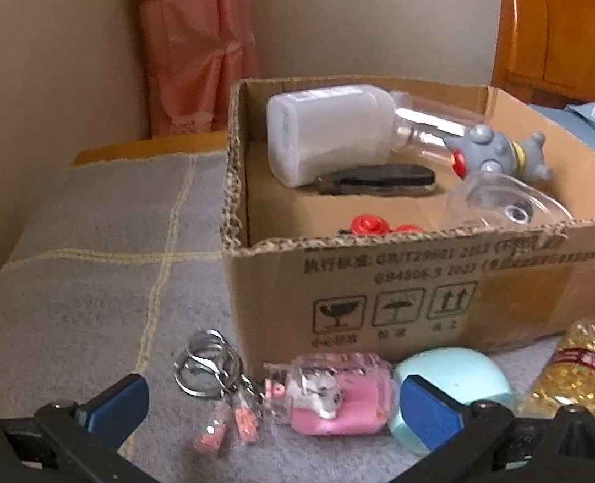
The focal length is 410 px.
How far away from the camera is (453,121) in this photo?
304 millimetres

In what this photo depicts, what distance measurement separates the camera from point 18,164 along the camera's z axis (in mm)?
353

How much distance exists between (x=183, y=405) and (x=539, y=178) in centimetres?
27.0

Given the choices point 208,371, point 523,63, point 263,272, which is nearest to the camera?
point 263,272

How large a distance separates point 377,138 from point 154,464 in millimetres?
251

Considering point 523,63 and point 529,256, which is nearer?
point 529,256

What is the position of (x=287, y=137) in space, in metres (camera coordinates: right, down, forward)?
(-0.007, -0.070, 0.269)

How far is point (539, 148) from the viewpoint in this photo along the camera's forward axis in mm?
256

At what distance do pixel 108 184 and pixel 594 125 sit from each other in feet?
3.745

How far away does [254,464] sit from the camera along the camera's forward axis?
148mm

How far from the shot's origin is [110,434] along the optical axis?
10.1 centimetres

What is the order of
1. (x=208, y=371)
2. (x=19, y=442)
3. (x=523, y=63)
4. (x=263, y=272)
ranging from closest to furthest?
1. (x=19, y=442)
2. (x=263, y=272)
3. (x=208, y=371)
4. (x=523, y=63)

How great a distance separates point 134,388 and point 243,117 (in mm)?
231

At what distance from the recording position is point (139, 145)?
39.4 cm

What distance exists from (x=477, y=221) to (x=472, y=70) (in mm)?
1102

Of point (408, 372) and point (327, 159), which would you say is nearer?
point (408, 372)

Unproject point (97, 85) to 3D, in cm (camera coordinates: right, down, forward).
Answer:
(-31.2, -25.6, 56.7)

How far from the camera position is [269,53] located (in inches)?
41.63

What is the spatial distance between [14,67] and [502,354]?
1.621 feet

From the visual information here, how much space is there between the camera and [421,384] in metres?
0.127

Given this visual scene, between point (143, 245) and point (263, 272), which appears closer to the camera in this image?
point (263, 272)

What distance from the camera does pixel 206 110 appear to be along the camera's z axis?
78.8 centimetres

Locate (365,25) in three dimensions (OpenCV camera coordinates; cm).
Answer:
(19.4, -61.0, 103.1)
